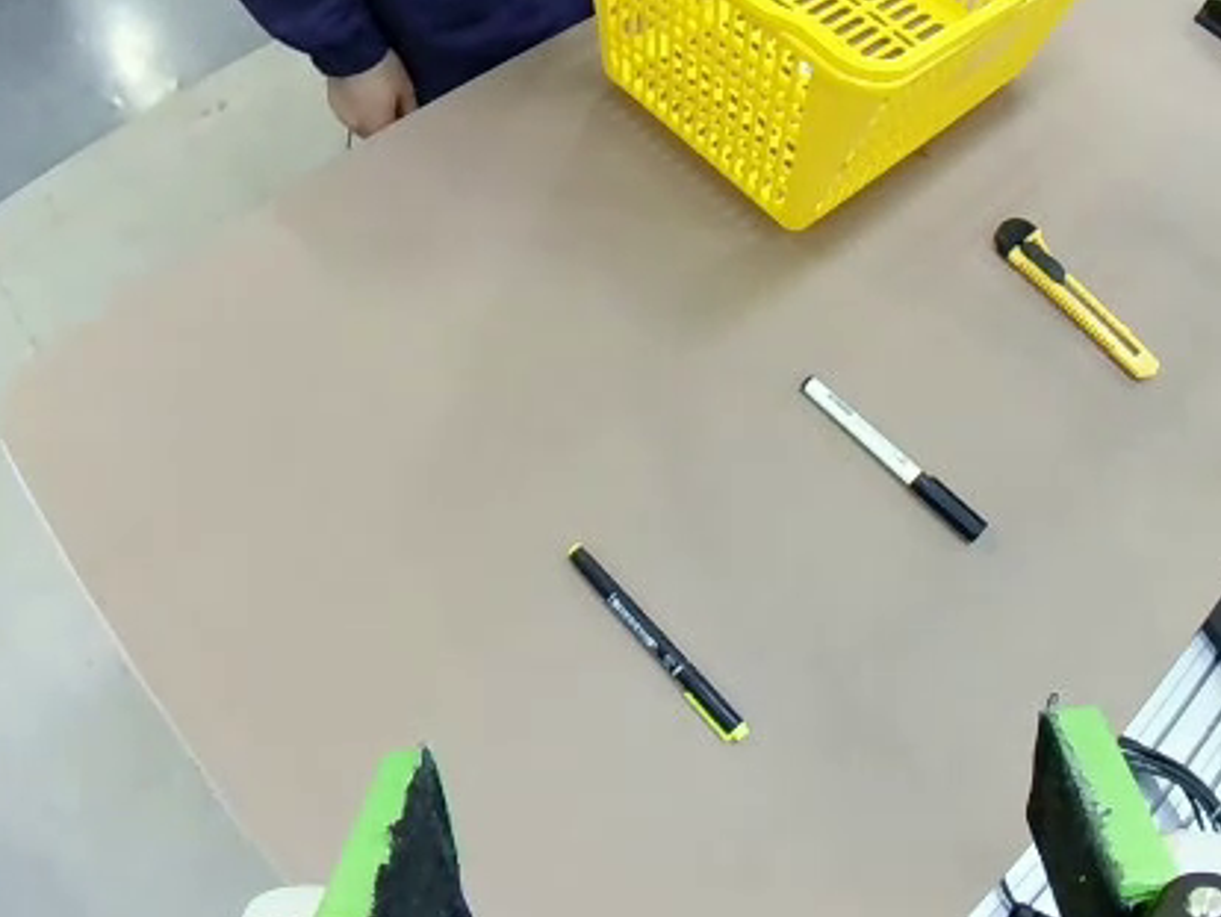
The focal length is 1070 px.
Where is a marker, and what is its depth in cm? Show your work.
Pixel: (930, 490)
Edge pixels: (808, 379), (981, 535)
Size in the image = √((981 - 808)² + (535 - 379)²) = 233 px
Physical size ≈ 13.8 cm
Depth = focal length × physical size / size in the image = 1070 × 13.8 / 233 = 63.4 cm
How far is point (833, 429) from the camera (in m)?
0.622
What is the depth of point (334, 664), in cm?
52.5
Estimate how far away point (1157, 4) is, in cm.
87.3
